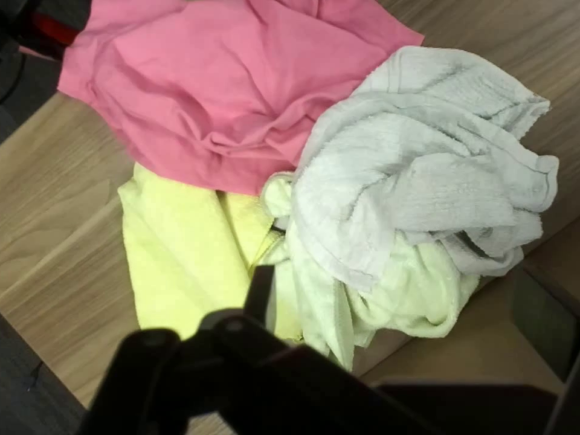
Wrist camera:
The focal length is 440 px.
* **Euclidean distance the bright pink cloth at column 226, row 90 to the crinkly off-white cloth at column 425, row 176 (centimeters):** 17.4
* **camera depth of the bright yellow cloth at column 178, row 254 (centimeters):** 38.6
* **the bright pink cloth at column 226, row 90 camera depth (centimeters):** 36.7
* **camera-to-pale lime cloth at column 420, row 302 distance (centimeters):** 36.3
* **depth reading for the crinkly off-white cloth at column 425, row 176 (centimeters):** 32.4
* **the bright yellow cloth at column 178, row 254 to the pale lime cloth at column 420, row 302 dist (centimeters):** 20.9
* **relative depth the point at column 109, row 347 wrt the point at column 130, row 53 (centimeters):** 9.1
